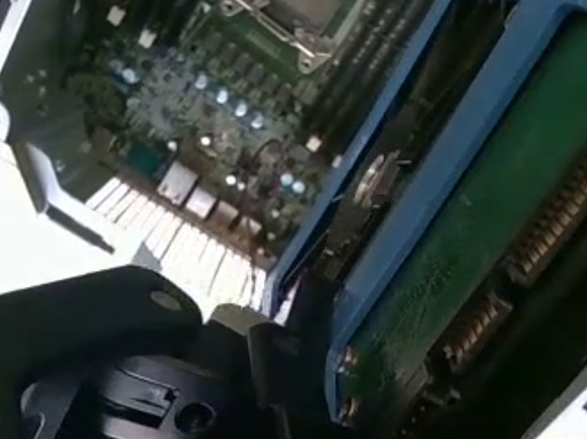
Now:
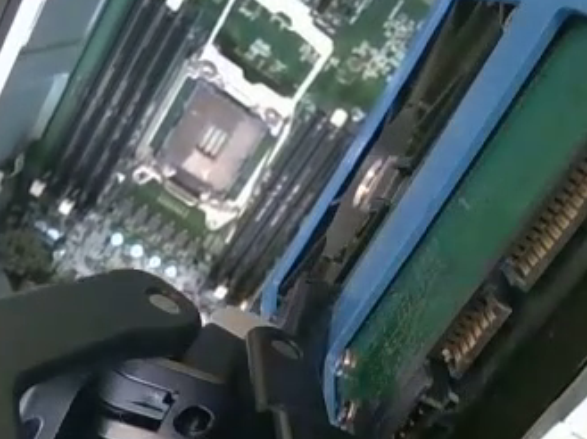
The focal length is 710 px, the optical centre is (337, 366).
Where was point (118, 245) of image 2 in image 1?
[201, 89]
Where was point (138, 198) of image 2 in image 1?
[225, 35]
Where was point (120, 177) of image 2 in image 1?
[206, 8]
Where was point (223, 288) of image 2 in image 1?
[316, 139]
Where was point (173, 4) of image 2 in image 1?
out of view
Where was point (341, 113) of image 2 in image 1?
out of view
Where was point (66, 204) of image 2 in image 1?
[147, 36]
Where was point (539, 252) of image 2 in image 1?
moved
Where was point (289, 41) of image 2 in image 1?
out of view
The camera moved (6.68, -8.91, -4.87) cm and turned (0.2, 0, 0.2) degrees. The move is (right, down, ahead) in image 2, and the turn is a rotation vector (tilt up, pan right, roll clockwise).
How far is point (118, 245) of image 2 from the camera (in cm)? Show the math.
Match in image 1: (201, 89)
Lens distortion: small
With the camera's turn undone = (201, 89) rotated by (-0.2, 0, -0.2) degrees = (200, 92)
Disparity in y = 92 − 245 = -153 px
Pixels from centre = 92 − 366 = -274 px
Depth = (focal length × move down − pixels from centre × move ahead) / disparity = (710 × (-8.91) − (-274) × (-4.87)) / (-153) = (-6326.1 − 1334.38) / (-153) = -7660.48 / (-153) = 50.1 cm
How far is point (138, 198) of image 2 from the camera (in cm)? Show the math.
Match in image 1: (225, 35)
Lens distortion: small
With the camera's turn undone = (225, 35) rotated by (-0.2, 0, -0.2) degrees = (224, 38)
Disparity in y = 38 − 198 = -160 px
Pixels from centre = 38 − 366 = -328 px
Depth = (focal length × move down − pixels from centre × move ahead) / disparity = (710 × (-8.91) − (-328) × (-4.87)) / (-160) = (-6326.1 − 1597.36) / (-160) = -7923.46 / (-160) = 49.5 cm
